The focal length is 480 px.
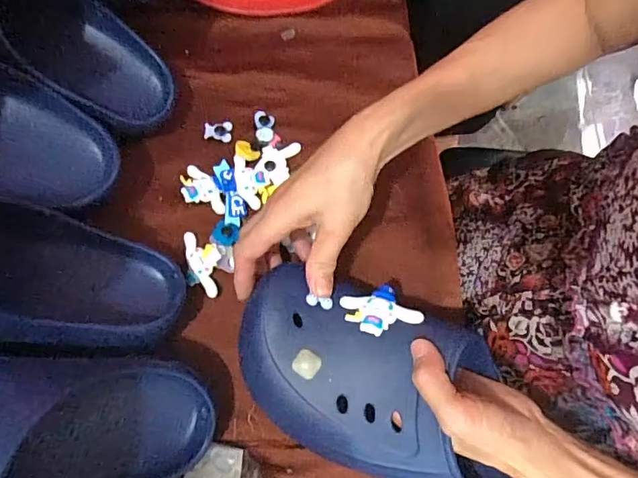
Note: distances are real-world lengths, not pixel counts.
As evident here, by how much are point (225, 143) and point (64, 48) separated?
0.517 feet

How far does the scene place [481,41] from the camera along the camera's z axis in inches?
13.80

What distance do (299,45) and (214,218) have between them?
0.659 ft

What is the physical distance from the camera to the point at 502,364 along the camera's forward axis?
1.449 ft

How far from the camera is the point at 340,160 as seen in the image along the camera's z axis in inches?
12.31

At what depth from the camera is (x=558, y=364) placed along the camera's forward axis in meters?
0.40

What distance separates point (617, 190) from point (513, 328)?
167 mm

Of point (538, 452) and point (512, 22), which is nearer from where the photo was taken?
point (538, 452)

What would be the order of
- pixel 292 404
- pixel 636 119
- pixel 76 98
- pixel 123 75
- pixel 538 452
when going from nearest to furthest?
pixel 538 452 < pixel 292 404 < pixel 76 98 < pixel 123 75 < pixel 636 119

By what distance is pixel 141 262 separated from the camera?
39.8 cm

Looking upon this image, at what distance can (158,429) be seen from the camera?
349 mm

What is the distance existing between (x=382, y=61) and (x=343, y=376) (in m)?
0.32

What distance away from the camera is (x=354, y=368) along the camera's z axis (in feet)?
1.09

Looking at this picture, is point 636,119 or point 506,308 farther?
point 636,119

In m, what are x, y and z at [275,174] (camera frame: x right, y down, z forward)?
(-0.040, -0.060, 0.443)

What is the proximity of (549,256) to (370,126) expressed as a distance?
0.732ft

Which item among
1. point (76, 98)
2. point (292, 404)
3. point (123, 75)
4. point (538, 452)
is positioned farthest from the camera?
point (123, 75)

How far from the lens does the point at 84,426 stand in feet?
1.08

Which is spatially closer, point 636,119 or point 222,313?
point 222,313

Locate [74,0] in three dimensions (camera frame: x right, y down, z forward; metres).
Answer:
(-0.219, -0.214, 0.427)

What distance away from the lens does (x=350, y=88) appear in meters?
0.48

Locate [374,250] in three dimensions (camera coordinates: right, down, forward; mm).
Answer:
(50, 11, 430)

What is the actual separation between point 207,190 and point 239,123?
7.7cm
